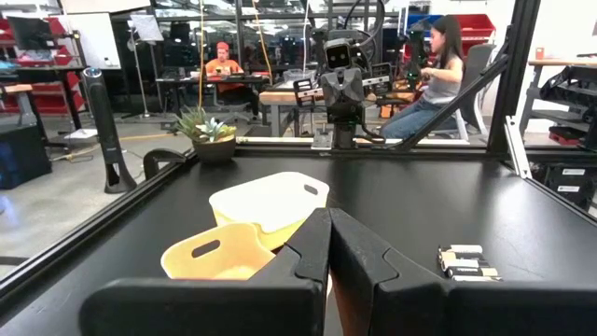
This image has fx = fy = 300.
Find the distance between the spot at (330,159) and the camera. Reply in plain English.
I'd estimate 70 cm.
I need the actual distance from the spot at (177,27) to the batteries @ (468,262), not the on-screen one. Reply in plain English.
Looks like 393 cm.
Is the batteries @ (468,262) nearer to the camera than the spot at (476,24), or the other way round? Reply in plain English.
the batteries @ (468,262)
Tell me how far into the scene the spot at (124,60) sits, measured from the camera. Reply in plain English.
Close to 362 cm.
